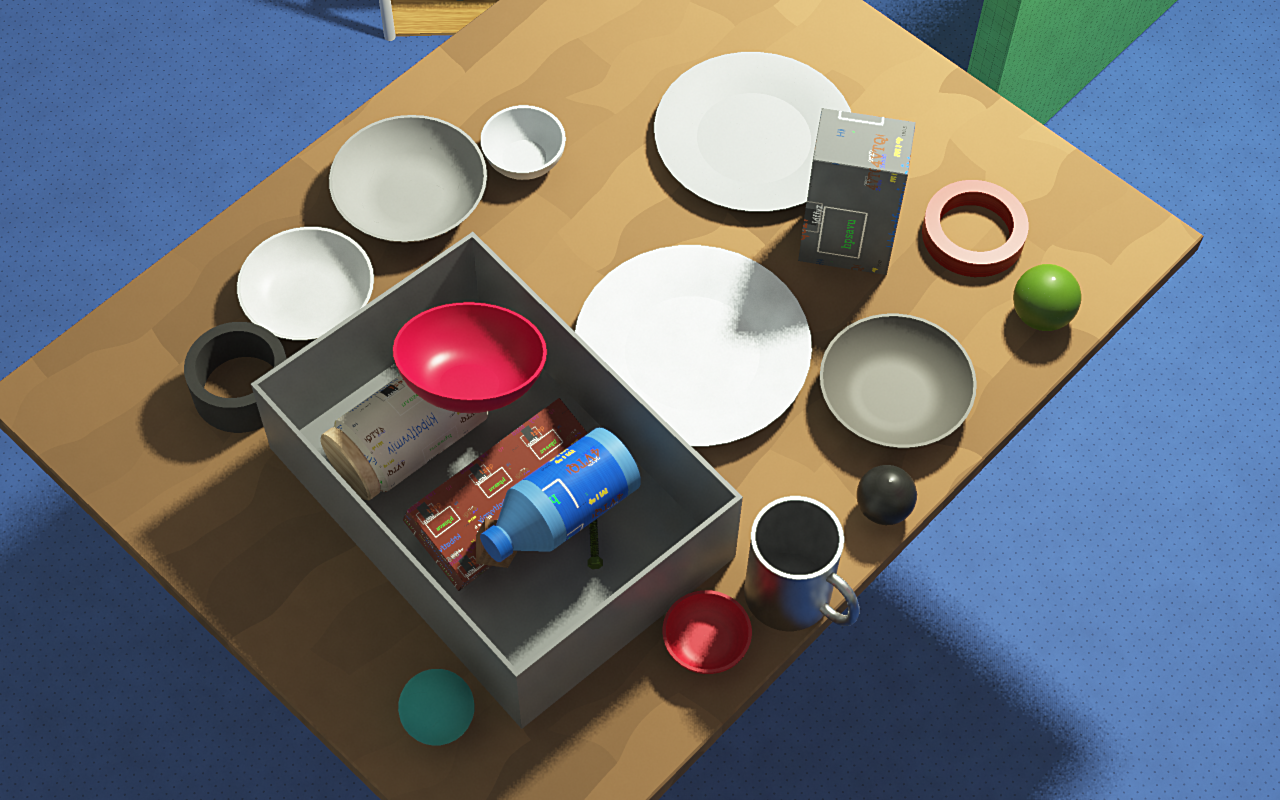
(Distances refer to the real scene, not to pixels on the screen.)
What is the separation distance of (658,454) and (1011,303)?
42.1 cm

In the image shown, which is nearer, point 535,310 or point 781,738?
point 535,310

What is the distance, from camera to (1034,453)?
2.714m

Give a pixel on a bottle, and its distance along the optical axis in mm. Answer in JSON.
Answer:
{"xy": [563, 496], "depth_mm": 1750}

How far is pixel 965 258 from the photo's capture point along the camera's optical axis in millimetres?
2012

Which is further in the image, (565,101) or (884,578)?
(884,578)

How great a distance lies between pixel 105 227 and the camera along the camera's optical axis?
2.886m

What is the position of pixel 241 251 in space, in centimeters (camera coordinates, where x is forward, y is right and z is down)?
(203.4, -40.8, -15.2)

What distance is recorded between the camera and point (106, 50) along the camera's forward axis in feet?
10.022

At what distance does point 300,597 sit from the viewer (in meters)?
1.838

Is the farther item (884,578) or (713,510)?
(884,578)

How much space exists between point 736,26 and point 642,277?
361 mm

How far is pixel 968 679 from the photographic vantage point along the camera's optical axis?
254.5cm

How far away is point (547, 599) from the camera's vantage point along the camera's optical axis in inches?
72.31

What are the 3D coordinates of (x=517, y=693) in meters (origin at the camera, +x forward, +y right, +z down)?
(1.705, -0.105, 0.252)

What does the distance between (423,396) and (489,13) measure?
1.956 feet

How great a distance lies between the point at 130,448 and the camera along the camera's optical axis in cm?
191.5

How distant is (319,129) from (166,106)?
9.35 inches
